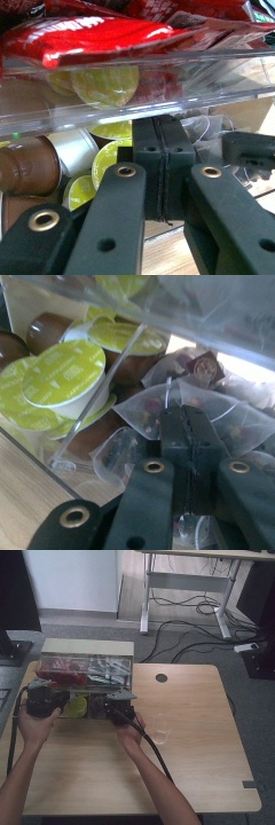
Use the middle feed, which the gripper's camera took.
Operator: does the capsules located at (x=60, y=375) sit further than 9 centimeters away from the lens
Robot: Yes.
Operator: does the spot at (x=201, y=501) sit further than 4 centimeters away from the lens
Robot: Yes.
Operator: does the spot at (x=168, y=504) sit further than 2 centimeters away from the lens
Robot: Yes.
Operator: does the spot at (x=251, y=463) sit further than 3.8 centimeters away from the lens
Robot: Yes.
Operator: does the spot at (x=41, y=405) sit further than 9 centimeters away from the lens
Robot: Yes.
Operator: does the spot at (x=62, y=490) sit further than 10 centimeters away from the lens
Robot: Yes.
